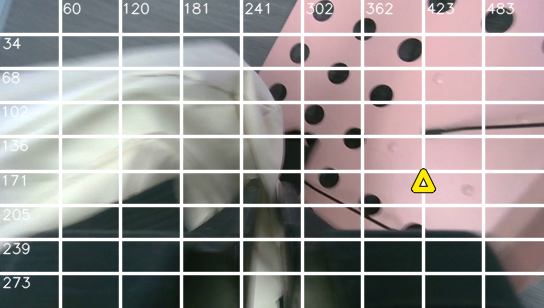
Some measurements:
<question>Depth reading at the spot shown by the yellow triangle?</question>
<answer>230 mm.</answer>
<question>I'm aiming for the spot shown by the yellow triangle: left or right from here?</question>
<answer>Right.</answer>
